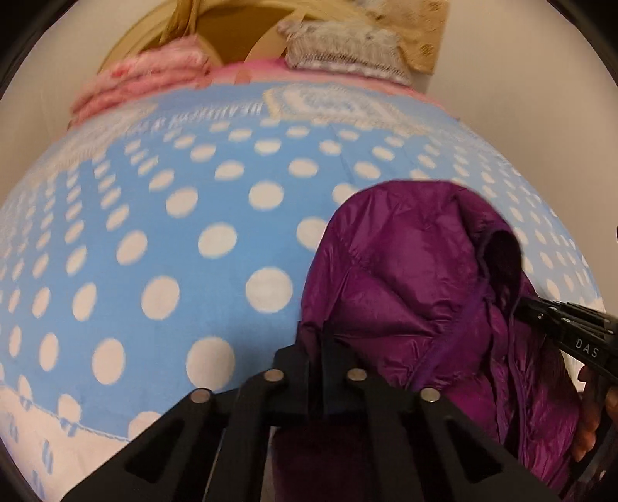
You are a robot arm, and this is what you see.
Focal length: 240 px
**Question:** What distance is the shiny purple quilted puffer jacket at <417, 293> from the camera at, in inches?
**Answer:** around 5.4 in

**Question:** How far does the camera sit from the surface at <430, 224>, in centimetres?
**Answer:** around 16.1 cm

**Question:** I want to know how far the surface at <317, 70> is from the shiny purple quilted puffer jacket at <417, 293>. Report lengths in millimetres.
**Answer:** around 927 mm

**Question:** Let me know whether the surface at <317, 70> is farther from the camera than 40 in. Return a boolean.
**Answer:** false

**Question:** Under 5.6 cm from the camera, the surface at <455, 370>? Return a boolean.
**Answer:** false

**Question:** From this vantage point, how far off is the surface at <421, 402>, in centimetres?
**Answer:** around 6.1 cm

